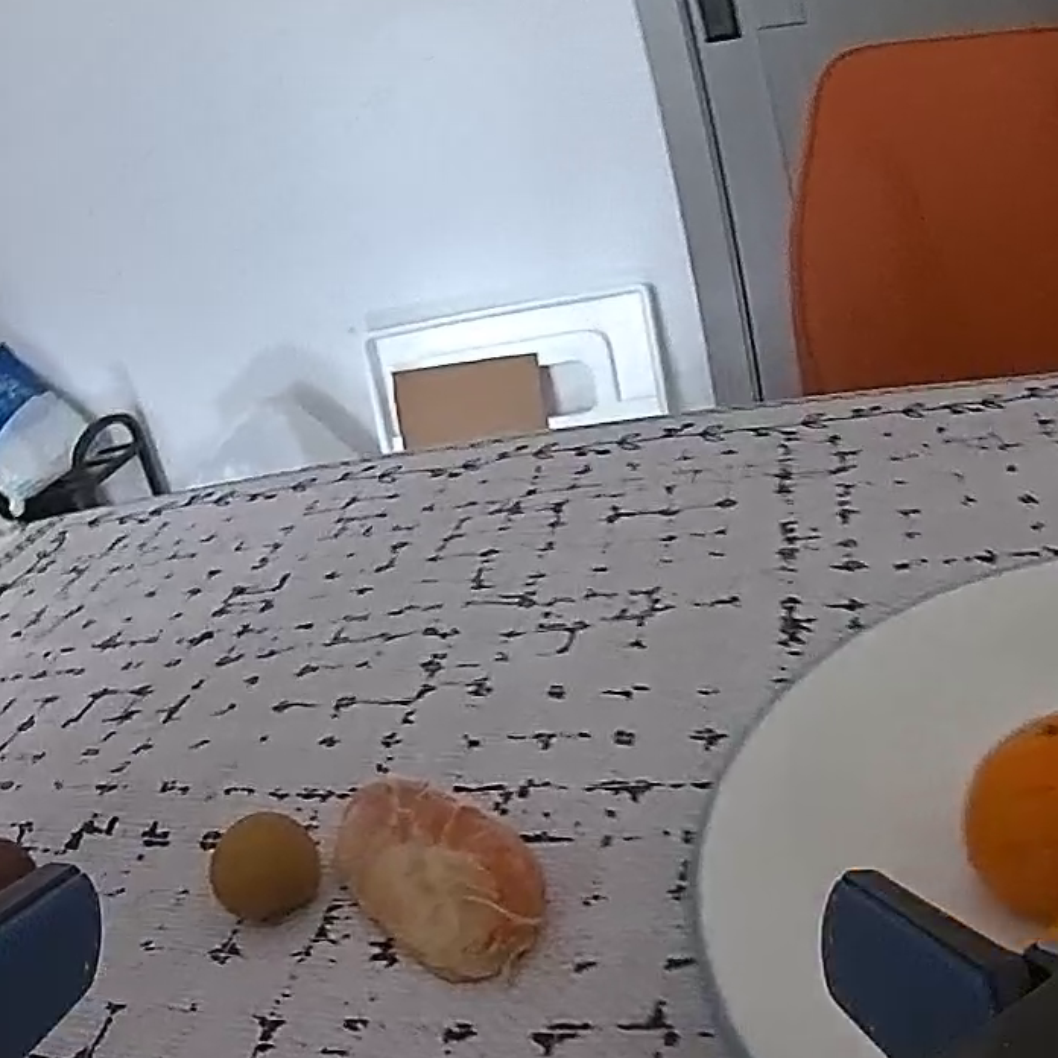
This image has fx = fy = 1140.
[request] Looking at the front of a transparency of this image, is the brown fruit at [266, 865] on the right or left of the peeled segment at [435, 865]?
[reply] left
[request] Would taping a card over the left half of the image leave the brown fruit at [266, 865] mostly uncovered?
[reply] no
